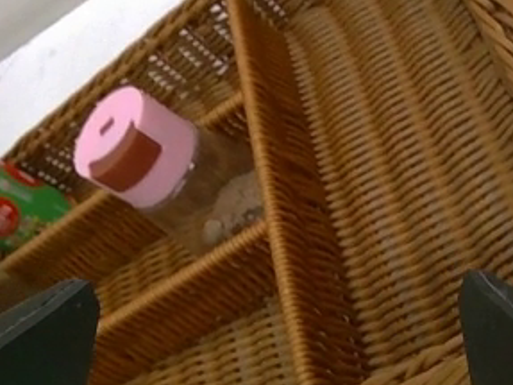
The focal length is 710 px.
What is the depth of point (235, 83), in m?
0.46
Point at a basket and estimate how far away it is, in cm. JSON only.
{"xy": [270, 367], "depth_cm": 34.2}
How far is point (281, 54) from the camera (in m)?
0.42
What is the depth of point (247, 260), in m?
0.33
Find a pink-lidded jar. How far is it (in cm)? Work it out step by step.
Location: (186, 176)
Endpoints: (143, 212), (201, 129)
Size in the image = √((201 - 143)² + (212 - 129)²) = 101 px
Real size ≈ 4.6 cm
Distance = focal length × real size / size in the image = 710 × 4.6 / 101 = 32.3 cm
